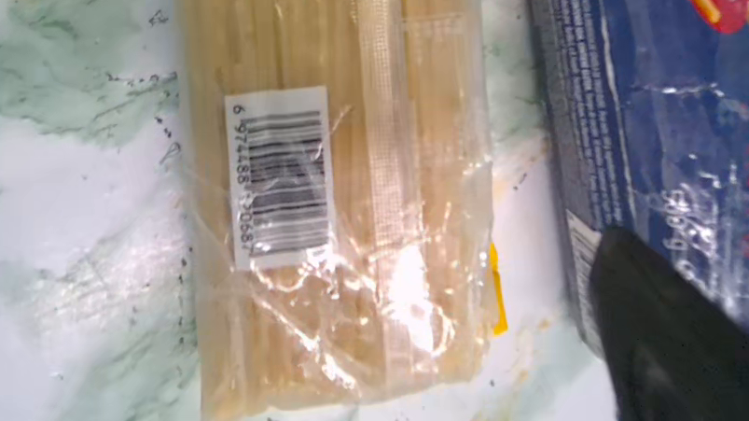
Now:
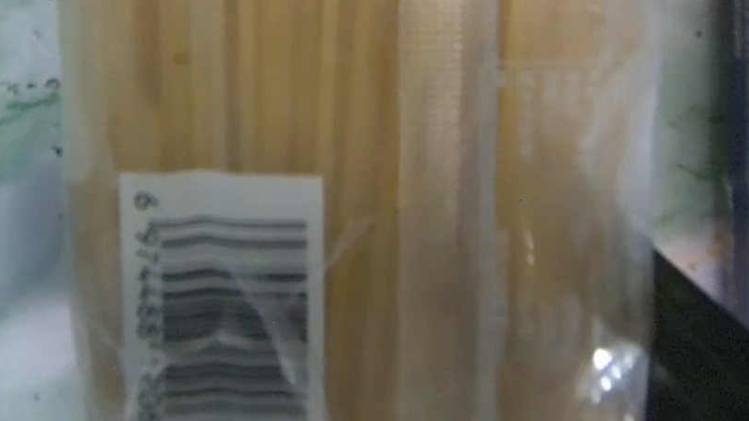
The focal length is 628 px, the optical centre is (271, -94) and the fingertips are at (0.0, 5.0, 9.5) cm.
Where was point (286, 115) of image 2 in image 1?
[305, 56]
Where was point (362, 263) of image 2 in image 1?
[347, 128]
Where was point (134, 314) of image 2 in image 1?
[235, 171]
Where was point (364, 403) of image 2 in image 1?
[354, 202]
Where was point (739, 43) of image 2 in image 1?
[536, 17]
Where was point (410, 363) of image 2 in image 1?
[376, 175]
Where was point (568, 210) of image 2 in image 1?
[443, 89]
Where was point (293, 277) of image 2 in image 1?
[315, 140]
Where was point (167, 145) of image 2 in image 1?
[246, 80]
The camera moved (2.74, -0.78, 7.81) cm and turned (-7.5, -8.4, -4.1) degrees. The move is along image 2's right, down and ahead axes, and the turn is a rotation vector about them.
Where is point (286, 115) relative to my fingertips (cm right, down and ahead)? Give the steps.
Match in image 1: (305, 56)
Lens distortion: small
Without the rotation = (305, 56) rotated by (7.5, 8.4, 4.1) degrees = (389, -22)
Shift in y = -22 - 115 = -137 px
Pixels from centre = -22 - (-94) = 72 px
Depth = (focal length * move down - pixels from centre * move ahead) / shift = (628 * (-0.78) - 72 * 7.81) / (-137) = (-489.84 - 562.32) / (-137) = -1052.16 / (-137) = 7.7 cm
Right of the camera: about 0.2 cm
Down from the camera: about 2.4 cm
From the fingertips = (right, down, depth) - fingertips = (0.2, 2.4, 7.7) - (0.0, 5.0, 9.5) = (0.2, -2.6, -1.8) cm
Is that point where the fingertips would close? no
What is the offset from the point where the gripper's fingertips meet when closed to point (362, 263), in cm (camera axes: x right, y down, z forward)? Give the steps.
Match in image 1: (347, 128)
Lens distortion: small
Without the rotation = (347, 128) rotated by (7.5, 8.4, 4.1) degrees = (425, 52)
Shift in y = 52 - 263 = -211 px
Pixels from centre = 52 - (-94) = 146 px
Depth = (focal length * move down - pixels from centre * move ahead) / shift = (628 * (-0.78) - 146 * 7.81) / (-211) = (-489.84 - 1140.26) / (-211) = -1630.1 / (-211) = 7.7 cm
Right of the camera: about 1.1 cm
Down from the camera: about 4.1 cm
From the fingertips = (right, down, depth) - fingertips = (1.1, 4.1, 7.7) - (0.0, 5.0, 9.5) = (1.1, -0.9, -1.8) cm
Is that point where the fingertips would close? maybe
